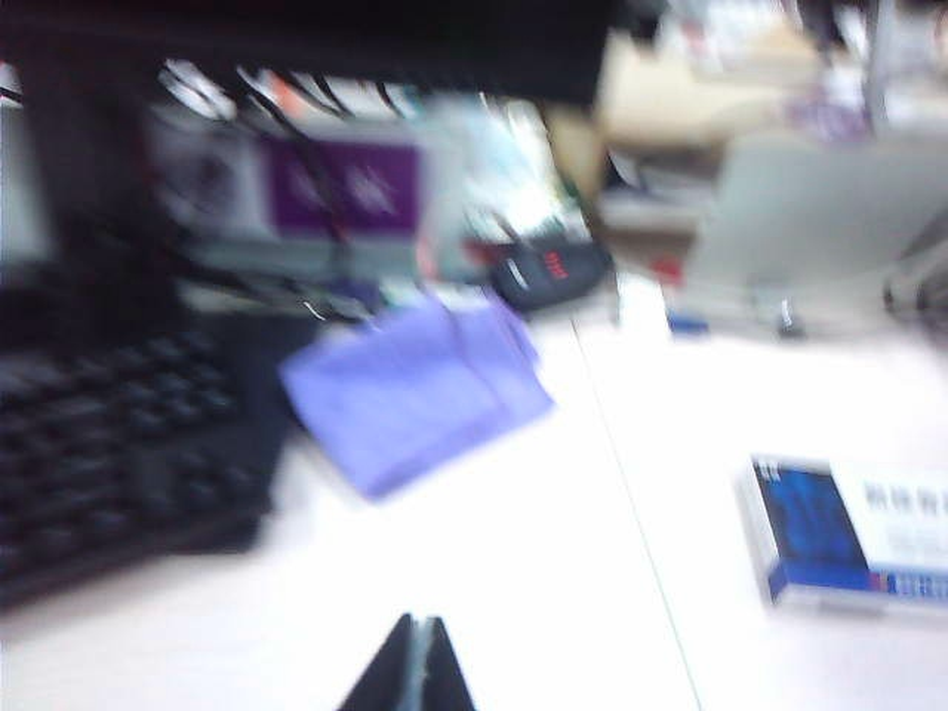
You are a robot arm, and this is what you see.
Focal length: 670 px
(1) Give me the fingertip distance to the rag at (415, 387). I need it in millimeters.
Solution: It measures 377 mm.
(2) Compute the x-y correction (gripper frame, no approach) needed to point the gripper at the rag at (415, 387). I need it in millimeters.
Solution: To line the gripper up with the rag at (415, 387) in its own frame, it should move 44 mm to the left and 166 mm down.
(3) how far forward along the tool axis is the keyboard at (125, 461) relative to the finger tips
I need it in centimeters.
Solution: Around 23.1 cm to go.
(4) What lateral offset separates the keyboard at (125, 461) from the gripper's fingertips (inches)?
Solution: For the keyboard at (125, 461): 7.5 in to the left.
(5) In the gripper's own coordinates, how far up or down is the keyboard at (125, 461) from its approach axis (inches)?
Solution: For the arm to point straight at the keyboard at (125, 461), its up/down shift in the end effector's frame is 5.9 in down.
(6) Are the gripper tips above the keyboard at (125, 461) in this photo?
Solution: No.
